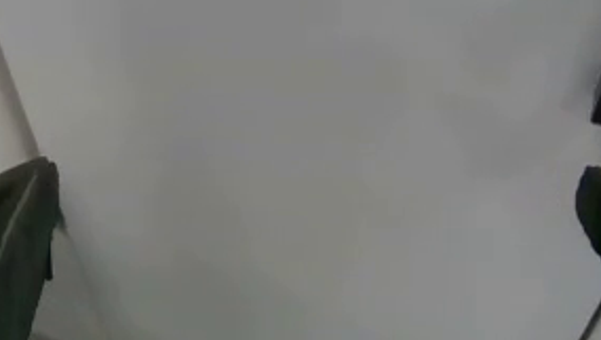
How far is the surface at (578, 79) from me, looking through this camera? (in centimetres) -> 31 cm
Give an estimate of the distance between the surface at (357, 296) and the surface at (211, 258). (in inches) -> 5 in
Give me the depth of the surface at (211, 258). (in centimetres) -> 52 cm
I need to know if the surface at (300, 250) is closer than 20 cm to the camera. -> no
